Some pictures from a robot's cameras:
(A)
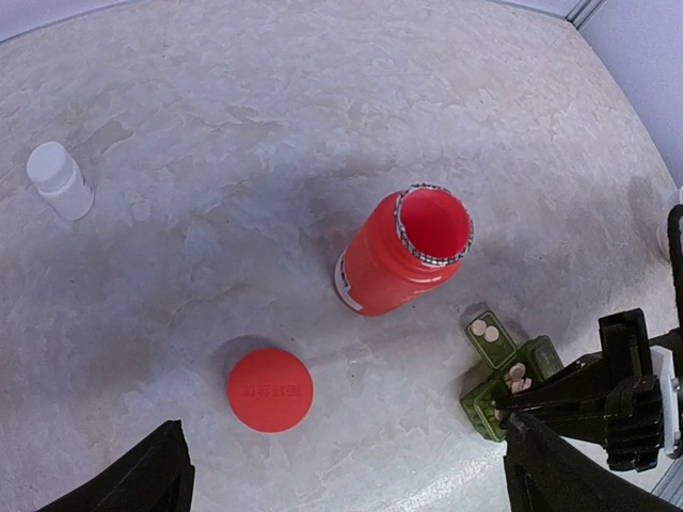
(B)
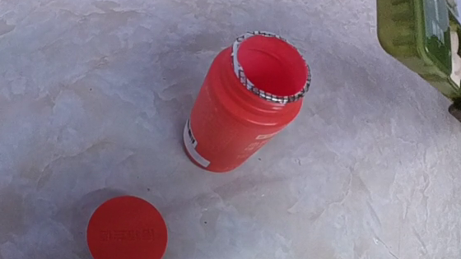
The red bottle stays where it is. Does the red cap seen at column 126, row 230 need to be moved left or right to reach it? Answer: Right.
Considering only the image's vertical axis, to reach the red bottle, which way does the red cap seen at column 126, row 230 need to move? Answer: Up.
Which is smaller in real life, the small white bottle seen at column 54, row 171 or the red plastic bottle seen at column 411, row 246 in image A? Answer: The small white bottle.
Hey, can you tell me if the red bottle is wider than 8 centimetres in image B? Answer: No.
